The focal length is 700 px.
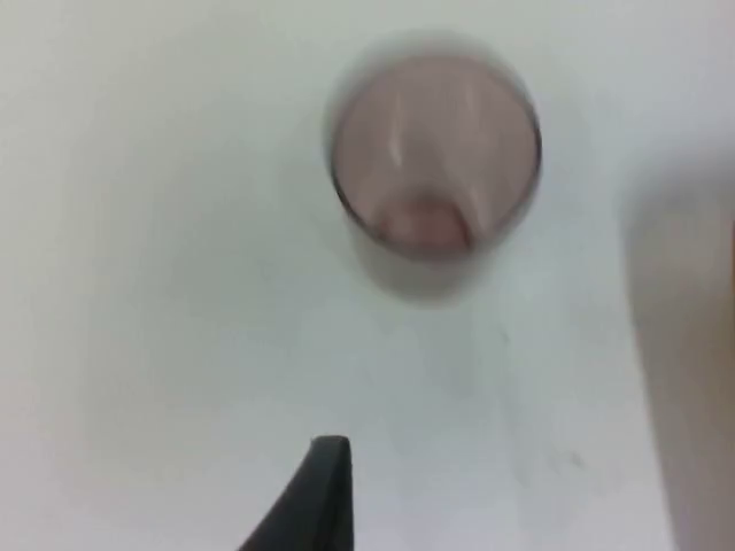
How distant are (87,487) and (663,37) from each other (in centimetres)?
34.1

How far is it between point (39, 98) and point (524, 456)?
28.9 cm

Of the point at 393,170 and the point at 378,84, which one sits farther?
the point at 393,170

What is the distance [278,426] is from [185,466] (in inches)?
1.74

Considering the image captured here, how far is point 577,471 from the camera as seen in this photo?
1.007 feet

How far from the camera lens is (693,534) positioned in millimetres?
299

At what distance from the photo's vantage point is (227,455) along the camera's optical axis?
1.031ft

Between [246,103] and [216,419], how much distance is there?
6.03 inches

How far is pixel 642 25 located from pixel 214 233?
9.11 inches

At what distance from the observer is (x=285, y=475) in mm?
311

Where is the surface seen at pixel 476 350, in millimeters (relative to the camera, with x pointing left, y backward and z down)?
(-47, -320, 28)

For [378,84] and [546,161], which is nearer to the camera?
[378,84]

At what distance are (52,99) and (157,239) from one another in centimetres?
9.1

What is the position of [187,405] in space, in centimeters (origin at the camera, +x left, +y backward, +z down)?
(8.3, -31.9, 5.3)

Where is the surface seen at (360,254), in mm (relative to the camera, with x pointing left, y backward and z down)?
(6, -331, -16)

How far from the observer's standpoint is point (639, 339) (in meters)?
0.318

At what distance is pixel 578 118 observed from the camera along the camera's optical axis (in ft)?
1.115

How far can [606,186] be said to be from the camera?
0.333 meters

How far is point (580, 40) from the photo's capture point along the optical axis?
1.139ft

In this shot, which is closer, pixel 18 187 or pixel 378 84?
pixel 378 84

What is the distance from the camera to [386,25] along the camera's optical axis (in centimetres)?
35.3
